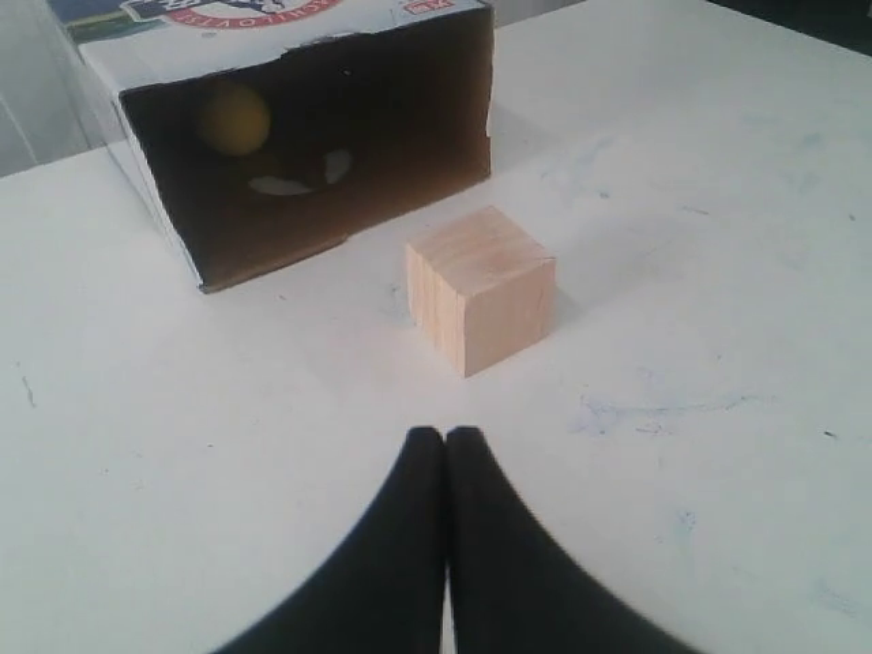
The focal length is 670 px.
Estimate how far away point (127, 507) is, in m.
0.319
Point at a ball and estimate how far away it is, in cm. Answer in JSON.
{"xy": [235, 119], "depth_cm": 39.2}
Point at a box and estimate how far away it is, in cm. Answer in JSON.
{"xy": [374, 87], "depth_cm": 43.7}
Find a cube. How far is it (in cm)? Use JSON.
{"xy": [483, 279], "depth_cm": 34.5}
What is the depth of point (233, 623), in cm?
27.7
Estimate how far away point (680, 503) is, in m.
0.312
